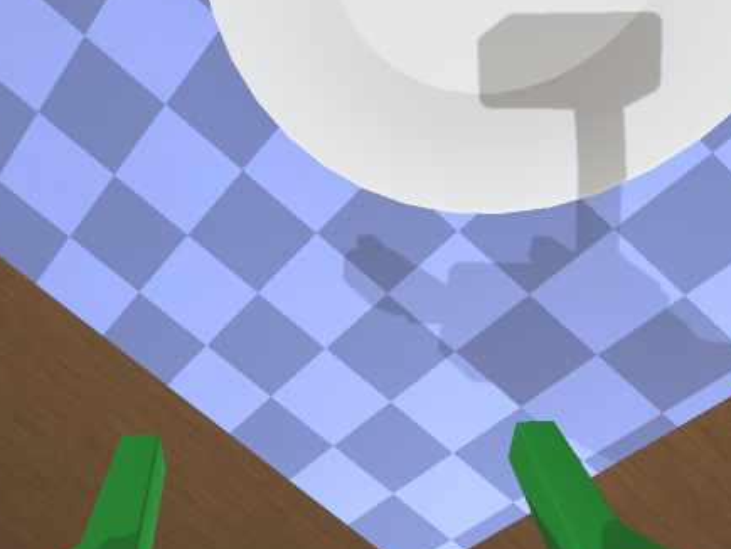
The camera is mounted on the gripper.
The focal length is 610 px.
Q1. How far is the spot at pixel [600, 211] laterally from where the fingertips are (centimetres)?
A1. Right 13.8 centimetres.

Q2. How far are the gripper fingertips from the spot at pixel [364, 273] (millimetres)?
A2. 200 millimetres.

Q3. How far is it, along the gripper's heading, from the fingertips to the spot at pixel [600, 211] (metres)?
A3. 0.163 metres.

